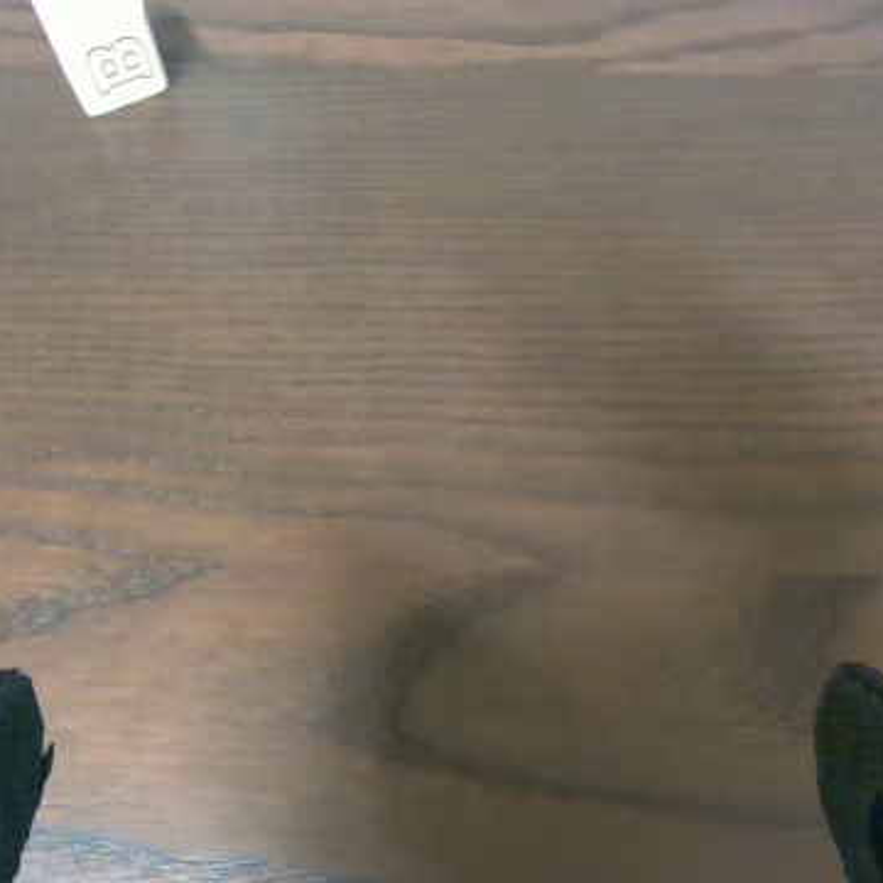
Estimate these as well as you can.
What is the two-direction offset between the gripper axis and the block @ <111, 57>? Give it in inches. left: 3.9, then up: 3.0
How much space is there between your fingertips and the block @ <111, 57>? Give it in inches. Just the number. 9.6
